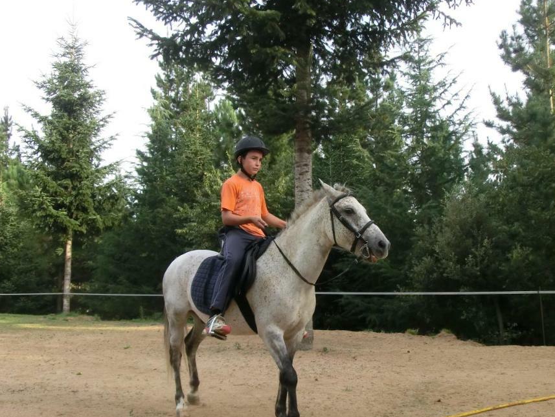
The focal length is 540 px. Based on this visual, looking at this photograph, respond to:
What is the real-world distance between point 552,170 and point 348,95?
654cm

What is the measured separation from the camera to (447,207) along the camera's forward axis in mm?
14703

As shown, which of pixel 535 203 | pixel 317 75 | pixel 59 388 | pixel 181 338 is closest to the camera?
pixel 181 338

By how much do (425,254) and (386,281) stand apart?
2.65m

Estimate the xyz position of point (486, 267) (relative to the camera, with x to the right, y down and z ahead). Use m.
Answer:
(5.53, 1.56, 13.81)

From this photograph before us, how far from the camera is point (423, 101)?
1919 centimetres

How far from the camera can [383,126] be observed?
446 inches

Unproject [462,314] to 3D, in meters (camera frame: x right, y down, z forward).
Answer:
(4.99, 2.86, 14.07)

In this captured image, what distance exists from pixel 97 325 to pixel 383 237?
1512 centimetres

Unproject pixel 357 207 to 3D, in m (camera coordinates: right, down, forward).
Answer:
(0.69, -0.01, 4.56)

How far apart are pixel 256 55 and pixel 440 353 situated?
6.54m

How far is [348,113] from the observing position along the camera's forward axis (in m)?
10.8

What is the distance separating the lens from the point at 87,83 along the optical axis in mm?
24956

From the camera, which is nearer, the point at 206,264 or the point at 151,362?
the point at 206,264

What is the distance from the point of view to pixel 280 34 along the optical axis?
9.81 metres

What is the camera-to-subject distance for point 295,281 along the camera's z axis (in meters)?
4.80

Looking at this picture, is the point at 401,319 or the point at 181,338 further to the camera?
the point at 401,319

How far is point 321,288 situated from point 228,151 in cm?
660

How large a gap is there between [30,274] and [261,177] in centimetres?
1458

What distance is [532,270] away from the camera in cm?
1342

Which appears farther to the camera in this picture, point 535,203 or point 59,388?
point 535,203

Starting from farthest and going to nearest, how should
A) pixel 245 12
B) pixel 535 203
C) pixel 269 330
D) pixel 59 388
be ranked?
pixel 535 203 > pixel 245 12 > pixel 59 388 > pixel 269 330

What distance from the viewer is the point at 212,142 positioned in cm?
2482
